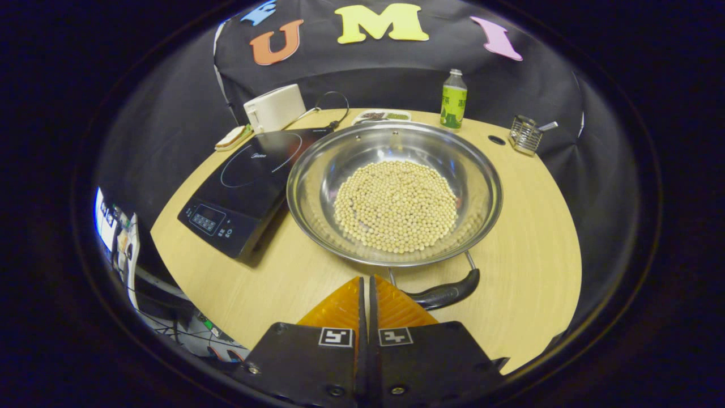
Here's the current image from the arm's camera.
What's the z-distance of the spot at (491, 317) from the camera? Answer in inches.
about 5.4 in
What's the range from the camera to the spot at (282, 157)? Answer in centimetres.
about 31.6 cm
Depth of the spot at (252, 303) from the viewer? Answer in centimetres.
about 18.3 cm
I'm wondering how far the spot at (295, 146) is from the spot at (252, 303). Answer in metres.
about 0.335 m
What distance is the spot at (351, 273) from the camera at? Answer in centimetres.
about 21.1 cm
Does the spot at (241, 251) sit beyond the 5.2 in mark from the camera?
yes
